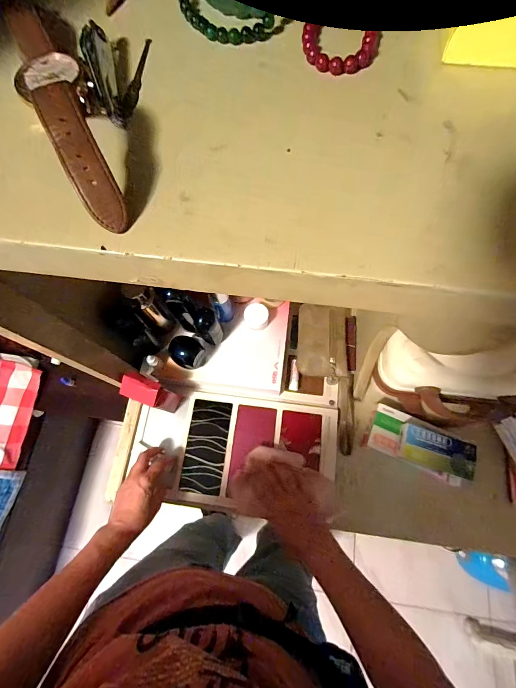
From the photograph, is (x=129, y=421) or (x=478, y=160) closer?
(x=478, y=160)

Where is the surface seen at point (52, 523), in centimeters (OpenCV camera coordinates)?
(-81.7, 71.5, 126.1)

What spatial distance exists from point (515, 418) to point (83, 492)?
1.541 m

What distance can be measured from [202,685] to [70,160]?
0.360 meters

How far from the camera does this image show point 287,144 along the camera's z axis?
172mm

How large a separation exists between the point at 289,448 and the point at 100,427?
112.9 centimetres

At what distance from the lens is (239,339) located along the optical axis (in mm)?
662

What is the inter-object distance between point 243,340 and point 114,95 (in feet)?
1.647

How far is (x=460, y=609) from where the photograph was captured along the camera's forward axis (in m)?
1.275

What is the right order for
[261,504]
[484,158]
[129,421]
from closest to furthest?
[484,158]
[261,504]
[129,421]

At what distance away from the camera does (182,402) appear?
0.676 meters

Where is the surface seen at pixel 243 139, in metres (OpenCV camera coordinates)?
(-0.008, -0.112, 0.174)

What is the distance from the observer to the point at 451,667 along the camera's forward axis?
46.58 inches

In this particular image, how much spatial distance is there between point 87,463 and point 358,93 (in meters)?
1.615

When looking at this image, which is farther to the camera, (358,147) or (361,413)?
(361,413)

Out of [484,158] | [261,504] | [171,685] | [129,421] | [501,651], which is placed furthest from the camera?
[501,651]

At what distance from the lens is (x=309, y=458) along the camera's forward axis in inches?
25.01

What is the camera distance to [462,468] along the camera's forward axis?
0.566 meters

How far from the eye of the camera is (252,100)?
18.3cm

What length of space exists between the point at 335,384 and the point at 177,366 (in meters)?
0.340

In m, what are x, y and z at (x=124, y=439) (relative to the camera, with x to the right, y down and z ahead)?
(-0.274, 0.196, 0.649)

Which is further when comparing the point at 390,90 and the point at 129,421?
the point at 129,421

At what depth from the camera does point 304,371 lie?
682 mm
